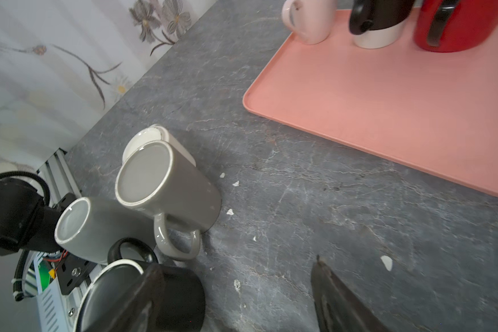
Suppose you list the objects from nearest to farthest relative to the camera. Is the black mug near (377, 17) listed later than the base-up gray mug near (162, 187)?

yes

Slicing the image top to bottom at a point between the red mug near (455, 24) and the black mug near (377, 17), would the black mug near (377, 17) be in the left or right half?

left

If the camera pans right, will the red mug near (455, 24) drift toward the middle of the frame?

yes

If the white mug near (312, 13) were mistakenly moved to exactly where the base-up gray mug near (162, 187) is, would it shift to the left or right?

left

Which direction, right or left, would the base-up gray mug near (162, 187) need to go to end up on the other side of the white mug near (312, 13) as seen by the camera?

right

